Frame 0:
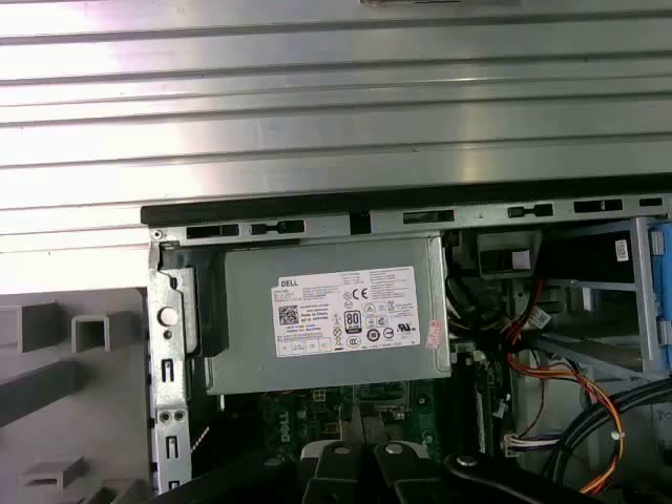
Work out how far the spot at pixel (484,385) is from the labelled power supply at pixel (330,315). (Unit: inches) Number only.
7.2
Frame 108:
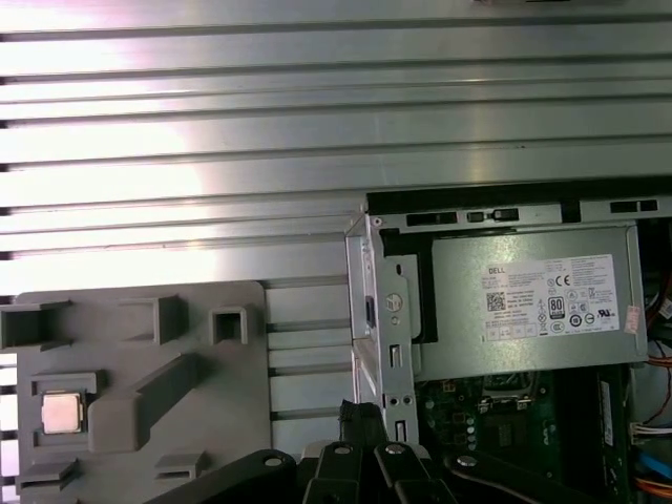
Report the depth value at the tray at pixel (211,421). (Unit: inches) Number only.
14.4
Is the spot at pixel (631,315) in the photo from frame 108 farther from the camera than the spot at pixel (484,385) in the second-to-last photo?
no
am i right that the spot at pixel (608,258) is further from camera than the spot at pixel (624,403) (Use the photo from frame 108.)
no
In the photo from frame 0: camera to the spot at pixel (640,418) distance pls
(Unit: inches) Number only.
14.8
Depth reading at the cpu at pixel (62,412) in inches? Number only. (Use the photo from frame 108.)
13.7
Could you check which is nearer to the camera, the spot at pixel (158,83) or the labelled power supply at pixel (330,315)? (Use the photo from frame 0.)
labelled power supply at pixel (330,315)
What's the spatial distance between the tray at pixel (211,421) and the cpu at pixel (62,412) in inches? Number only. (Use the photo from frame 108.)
4.8
